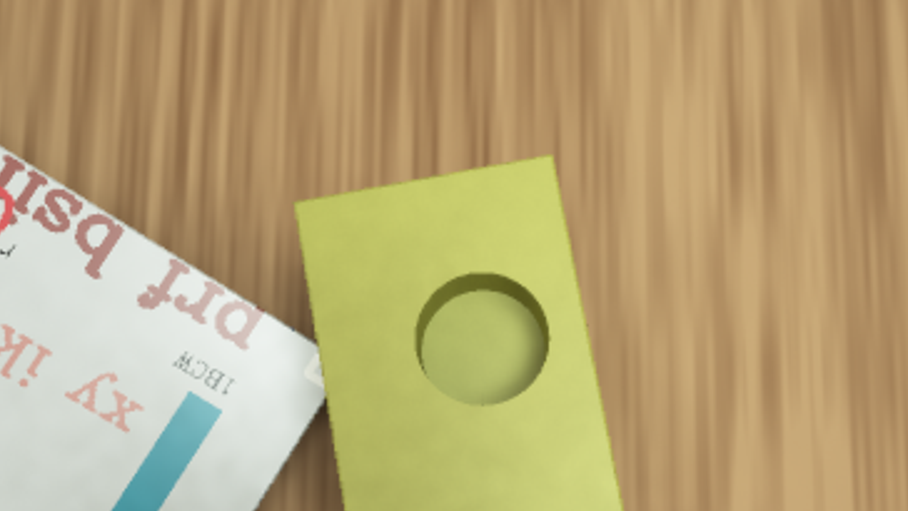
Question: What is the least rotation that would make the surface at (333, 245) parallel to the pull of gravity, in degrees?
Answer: 90

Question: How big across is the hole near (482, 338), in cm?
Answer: 2.4

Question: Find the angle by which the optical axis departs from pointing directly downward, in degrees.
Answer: 13

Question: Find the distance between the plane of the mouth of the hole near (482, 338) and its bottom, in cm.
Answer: 1.7

